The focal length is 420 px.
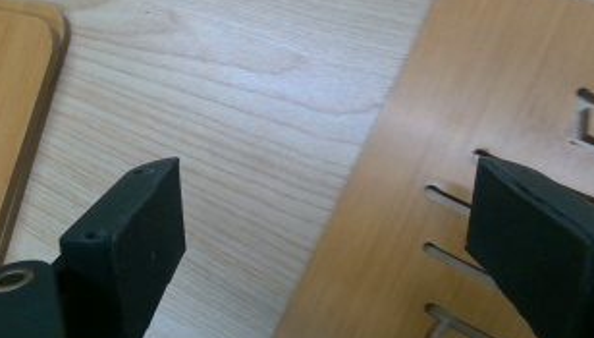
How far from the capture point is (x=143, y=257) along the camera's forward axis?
0.07m

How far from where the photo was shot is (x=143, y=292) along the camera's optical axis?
75 millimetres

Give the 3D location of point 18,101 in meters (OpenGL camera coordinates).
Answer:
(-0.104, 0.025, -0.153)

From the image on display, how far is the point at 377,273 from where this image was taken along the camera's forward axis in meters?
0.12

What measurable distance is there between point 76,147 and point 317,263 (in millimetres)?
99

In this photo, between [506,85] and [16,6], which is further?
[16,6]

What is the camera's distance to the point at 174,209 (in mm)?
91

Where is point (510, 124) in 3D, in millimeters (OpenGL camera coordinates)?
(61, 13, -121)

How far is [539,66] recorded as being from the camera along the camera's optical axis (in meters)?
0.12

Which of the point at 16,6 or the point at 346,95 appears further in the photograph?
the point at 16,6

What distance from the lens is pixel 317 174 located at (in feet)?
0.43

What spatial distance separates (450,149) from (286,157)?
5.0cm

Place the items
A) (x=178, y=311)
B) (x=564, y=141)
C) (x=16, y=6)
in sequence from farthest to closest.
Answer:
(x=16, y=6), (x=178, y=311), (x=564, y=141)

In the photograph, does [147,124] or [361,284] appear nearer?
[361,284]

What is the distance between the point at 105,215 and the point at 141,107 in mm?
88

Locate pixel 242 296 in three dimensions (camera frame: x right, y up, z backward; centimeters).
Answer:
(-1.7, -4.0, -13.4)

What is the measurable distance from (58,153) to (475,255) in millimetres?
145

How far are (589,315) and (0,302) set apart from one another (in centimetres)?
8.6

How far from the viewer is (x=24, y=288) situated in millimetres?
60

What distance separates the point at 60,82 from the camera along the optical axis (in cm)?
15.9

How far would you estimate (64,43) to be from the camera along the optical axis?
158mm

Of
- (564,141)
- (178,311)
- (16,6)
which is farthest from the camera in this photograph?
(16,6)

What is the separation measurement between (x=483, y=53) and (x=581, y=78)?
0.03 meters
